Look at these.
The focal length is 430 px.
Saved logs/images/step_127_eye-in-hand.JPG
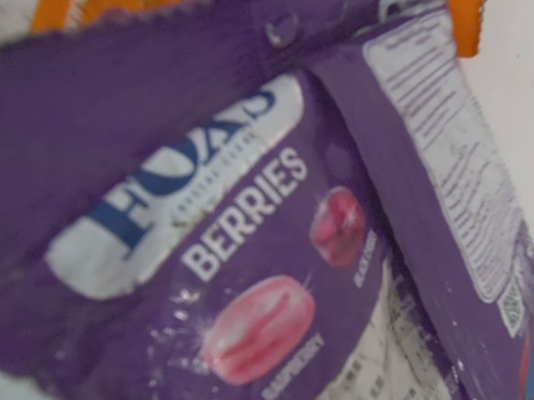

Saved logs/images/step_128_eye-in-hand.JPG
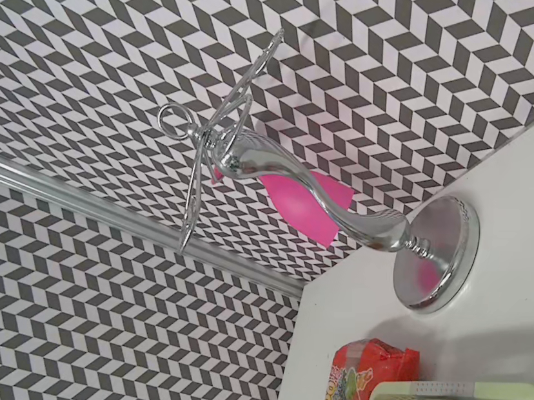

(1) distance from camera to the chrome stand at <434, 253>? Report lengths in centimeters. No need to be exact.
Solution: 48
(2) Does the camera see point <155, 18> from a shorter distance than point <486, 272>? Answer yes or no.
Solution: No.
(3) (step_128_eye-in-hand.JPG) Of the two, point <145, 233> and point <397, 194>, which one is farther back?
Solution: point <145, 233>
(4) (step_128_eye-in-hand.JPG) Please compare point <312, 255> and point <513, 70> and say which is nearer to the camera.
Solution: point <513, 70>
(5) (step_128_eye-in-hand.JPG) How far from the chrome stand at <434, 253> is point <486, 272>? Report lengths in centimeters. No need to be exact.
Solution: 8
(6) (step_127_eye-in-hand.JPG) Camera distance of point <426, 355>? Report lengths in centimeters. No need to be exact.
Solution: 10
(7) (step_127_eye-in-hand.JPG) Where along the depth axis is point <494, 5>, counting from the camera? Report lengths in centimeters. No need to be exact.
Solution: 18
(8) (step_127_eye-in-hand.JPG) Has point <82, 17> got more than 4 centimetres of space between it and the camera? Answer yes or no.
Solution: Yes.
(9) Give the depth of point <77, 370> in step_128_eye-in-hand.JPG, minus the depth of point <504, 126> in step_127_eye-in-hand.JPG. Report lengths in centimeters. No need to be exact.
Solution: 60
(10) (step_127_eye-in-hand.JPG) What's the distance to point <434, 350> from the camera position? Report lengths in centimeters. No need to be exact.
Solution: 10
